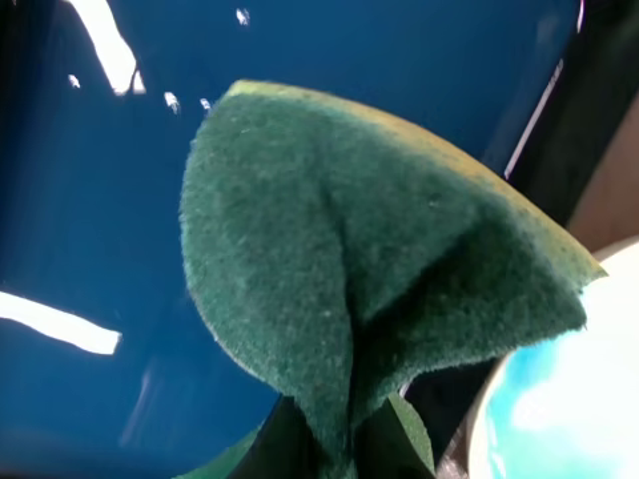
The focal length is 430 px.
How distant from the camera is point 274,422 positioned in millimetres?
70

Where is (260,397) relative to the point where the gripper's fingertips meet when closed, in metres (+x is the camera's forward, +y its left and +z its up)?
(0.087, 0.028, -0.032)

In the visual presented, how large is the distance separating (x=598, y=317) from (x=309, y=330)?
16.9cm

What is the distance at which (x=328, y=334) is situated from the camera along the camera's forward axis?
77mm

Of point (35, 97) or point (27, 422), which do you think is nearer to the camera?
point (35, 97)

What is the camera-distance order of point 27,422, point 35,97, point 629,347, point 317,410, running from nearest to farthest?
point 317,410 → point 35,97 → point 27,422 → point 629,347

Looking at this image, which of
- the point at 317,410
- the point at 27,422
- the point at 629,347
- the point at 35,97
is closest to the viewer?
the point at 317,410

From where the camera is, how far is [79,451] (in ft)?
0.593

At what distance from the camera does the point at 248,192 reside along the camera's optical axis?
0.272 feet

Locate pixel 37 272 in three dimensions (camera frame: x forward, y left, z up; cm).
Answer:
(15.8, 10.1, -1.2)

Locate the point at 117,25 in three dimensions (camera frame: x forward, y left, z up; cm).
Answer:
(13.9, 6.4, 6.8)

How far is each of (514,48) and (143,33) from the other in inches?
4.99

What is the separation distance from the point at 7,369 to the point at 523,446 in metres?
0.227

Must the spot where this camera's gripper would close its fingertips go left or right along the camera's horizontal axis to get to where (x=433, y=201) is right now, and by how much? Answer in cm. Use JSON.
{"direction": "right", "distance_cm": 1.8}

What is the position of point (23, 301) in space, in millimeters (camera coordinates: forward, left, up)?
(161, 108, -23)

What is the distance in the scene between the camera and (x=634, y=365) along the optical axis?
0.650 feet

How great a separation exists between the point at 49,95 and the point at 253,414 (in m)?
0.141

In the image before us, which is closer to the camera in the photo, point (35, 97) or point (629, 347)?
point (35, 97)

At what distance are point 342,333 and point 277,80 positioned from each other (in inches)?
4.00

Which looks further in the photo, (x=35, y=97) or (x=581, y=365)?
(x=581, y=365)

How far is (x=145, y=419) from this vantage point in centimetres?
18.0

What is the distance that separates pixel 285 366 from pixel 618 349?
0.189 m

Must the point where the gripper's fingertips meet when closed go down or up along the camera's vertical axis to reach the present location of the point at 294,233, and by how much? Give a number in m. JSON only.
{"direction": "up", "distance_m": 0.035}

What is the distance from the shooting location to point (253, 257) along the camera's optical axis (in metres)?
0.082

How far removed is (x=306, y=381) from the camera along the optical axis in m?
0.076

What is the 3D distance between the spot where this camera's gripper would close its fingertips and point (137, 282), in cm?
9.9

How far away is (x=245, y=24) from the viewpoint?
0.466 ft
